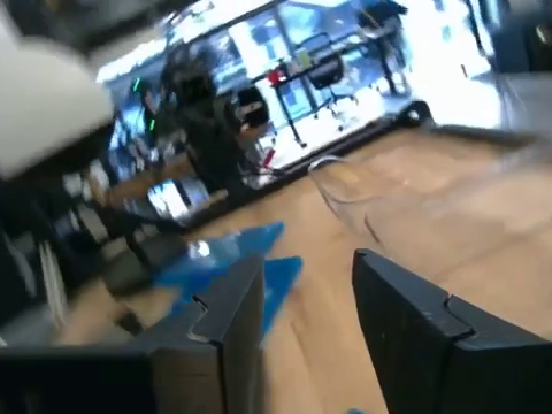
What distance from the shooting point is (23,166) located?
55.1 centimetres

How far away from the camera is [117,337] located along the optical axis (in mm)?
512

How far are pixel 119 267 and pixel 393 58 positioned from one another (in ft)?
13.75

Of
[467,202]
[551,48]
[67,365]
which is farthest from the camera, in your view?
[551,48]

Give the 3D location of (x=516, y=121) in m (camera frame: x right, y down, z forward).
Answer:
(0.335, -0.119, 0.511)

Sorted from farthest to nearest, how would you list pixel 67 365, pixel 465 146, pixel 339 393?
pixel 465 146
pixel 339 393
pixel 67 365

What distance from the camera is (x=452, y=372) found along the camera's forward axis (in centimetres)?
6.1

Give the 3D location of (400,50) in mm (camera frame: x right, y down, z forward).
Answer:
(1383, -1739, 4108)

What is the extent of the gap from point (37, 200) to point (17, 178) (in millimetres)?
139

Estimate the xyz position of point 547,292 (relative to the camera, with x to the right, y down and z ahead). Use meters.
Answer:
(0.206, 0.065, 0.277)

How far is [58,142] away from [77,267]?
0.959 feet

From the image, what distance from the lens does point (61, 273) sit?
2.353 ft

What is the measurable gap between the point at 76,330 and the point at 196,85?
0.43m

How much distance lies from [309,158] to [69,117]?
462 millimetres

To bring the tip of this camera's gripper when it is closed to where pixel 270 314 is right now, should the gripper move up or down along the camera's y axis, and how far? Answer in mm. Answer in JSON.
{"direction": "down", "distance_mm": 98}

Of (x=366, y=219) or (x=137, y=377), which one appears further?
(x=366, y=219)

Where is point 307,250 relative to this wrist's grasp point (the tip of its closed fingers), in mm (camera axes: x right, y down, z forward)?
(30, 38, 385)

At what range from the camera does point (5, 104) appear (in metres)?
0.51

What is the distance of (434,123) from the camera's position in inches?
27.87

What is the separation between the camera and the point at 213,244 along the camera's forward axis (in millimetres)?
624

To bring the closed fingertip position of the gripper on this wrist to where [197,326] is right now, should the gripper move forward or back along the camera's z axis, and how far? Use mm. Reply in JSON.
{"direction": "back", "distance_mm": 46}

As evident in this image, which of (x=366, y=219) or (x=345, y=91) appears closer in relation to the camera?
(x=366, y=219)

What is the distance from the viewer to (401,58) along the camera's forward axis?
13.547 feet

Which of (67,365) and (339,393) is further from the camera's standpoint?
(339,393)

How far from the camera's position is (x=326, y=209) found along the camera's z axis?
583 mm

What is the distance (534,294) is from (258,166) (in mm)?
577

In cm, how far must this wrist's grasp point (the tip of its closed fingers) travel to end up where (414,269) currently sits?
28.7
